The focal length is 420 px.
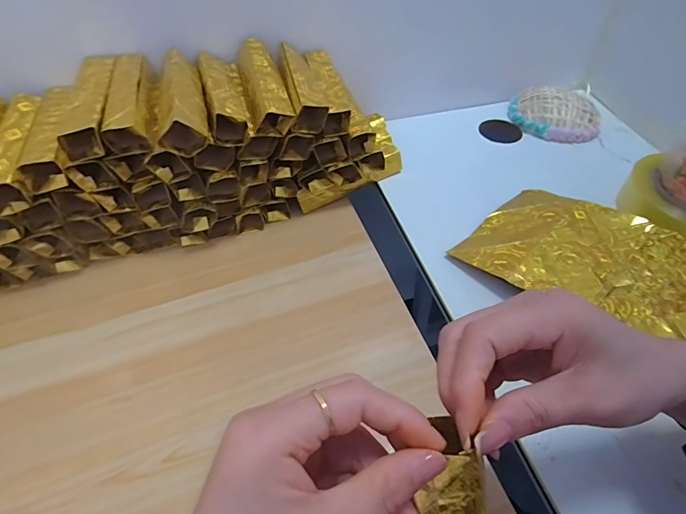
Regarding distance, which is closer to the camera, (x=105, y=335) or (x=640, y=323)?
(x=640, y=323)

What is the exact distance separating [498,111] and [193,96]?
1.395 feet

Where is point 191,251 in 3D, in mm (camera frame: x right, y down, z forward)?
(-154, -5, 455)

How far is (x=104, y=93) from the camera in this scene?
15.38 inches

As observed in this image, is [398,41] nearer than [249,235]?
No

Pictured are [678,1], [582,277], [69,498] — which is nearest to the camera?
[69,498]

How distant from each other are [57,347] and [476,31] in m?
0.779

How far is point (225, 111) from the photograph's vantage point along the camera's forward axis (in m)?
0.380

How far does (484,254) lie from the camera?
0.406 m

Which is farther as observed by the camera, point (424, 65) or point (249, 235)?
point (424, 65)

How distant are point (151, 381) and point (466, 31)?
76.0cm

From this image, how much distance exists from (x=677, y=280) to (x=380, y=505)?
0.376 meters

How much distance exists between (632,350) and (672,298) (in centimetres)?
24.6

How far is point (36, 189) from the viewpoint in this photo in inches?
14.86

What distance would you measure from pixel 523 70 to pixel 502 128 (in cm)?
21.8

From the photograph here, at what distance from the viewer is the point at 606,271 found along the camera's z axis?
0.361 meters

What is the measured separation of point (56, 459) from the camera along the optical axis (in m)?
0.333

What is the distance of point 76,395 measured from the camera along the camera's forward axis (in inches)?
14.18

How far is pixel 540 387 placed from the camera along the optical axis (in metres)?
0.173

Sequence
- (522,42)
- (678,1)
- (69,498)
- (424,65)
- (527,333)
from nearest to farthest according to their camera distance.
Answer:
1. (527,333)
2. (69,498)
3. (678,1)
4. (522,42)
5. (424,65)

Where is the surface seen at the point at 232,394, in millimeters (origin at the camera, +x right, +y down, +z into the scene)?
(-87, 111, 352)

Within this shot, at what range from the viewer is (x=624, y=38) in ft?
1.676

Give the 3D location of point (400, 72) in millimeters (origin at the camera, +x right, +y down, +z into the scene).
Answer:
(132, -413, 943)
